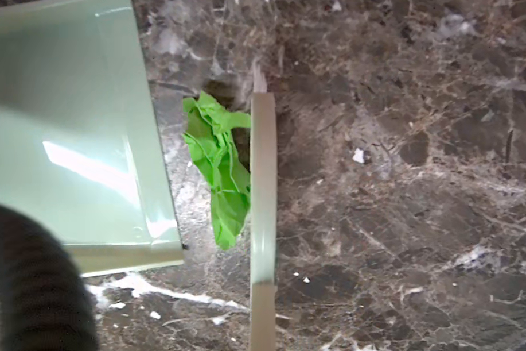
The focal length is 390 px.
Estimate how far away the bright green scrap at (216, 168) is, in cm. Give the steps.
True size ≈ 7.4 cm
Endpoints: (216, 99), (218, 246)
Size in the image = √((218 − 216)² + (246 − 99)²) = 147 px
Distance = focal length × true size ÷ size in the image = 390 × 7.4 ÷ 147 = 19.6 cm
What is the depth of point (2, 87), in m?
0.19
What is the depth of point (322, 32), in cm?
17.9
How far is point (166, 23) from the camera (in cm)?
17.6
